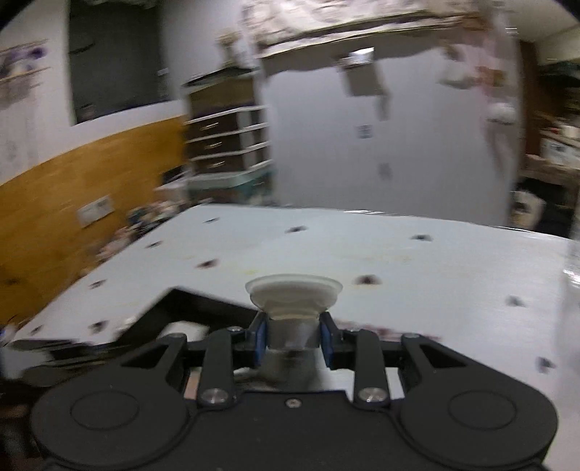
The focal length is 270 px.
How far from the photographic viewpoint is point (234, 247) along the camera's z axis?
0.530 meters

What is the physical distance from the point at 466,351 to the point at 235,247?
17.28 inches

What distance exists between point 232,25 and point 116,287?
127.5cm

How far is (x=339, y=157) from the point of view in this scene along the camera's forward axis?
1.125 metres

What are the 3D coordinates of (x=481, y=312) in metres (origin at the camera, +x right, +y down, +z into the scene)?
(0.243, 0.080, 0.285)

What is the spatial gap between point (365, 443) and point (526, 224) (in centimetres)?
115.4

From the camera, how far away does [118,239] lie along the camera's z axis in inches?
39.51

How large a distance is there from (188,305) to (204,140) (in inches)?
39.73

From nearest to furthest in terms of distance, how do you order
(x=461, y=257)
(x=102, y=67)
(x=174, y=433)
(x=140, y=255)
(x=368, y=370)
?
(x=174, y=433) < (x=368, y=370) < (x=461, y=257) < (x=140, y=255) < (x=102, y=67)

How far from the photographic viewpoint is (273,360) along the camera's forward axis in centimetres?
24.3

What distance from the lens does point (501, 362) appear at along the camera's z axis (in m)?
0.215

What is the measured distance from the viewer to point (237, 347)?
0.093m

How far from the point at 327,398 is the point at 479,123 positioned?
1.134 m

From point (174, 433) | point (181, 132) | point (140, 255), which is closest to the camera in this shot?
point (174, 433)

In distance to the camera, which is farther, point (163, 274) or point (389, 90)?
point (389, 90)

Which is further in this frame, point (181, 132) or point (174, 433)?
point (181, 132)

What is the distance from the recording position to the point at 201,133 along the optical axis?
109.1cm

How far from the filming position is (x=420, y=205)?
41.47 inches

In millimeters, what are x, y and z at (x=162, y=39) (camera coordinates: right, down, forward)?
(-809, -1289, 1108)

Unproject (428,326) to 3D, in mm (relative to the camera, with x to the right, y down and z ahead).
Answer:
(160, 91, 290)

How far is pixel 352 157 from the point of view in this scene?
1099mm

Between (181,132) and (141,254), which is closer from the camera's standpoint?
(141,254)

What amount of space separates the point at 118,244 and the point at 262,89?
955mm
